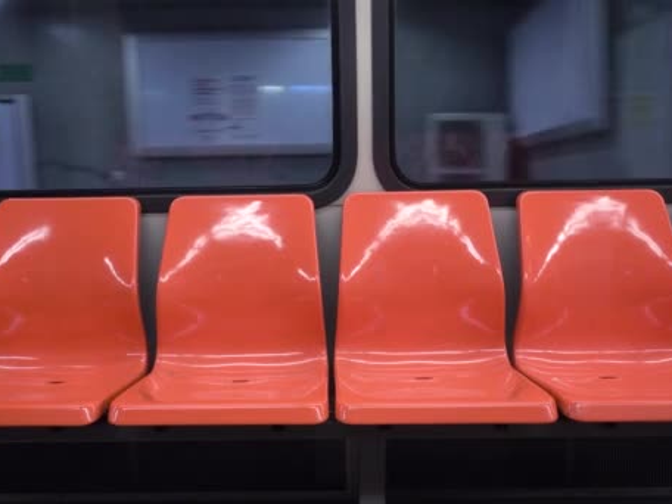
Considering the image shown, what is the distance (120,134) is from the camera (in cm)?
224

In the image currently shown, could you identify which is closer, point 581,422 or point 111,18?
point 581,422

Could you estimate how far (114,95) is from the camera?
7.88 feet

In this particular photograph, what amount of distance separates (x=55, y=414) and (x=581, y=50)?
7.07 feet

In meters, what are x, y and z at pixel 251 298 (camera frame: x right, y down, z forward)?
(-0.24, 0.13, 1.62)

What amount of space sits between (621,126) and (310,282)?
1.31 meters

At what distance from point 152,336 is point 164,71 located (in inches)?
46.6

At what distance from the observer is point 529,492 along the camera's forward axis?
1.76 metres

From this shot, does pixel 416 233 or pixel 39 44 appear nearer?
pixel 416 233

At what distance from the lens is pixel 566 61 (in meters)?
2.27

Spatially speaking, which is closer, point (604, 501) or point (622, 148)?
point (604, 501)

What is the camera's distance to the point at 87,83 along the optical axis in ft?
7.79

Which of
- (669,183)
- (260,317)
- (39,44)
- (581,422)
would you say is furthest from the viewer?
(39,44)

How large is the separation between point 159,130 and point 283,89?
21.1 inches

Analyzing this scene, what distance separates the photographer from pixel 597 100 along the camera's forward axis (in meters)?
2.15

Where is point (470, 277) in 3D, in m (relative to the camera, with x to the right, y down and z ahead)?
(0.38, 0.07, 1.63)

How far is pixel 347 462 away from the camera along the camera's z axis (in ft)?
5.95

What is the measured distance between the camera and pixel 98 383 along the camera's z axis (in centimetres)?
144

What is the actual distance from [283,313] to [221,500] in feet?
2.08

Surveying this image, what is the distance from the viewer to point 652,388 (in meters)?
1.37

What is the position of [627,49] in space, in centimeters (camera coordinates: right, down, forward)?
(105, -73, 210)

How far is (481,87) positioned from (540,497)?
1.42 metres

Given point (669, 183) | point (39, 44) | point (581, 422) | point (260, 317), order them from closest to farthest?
point (581, 422)
point (260, 317)
point (669, 183)
point (39, 44)
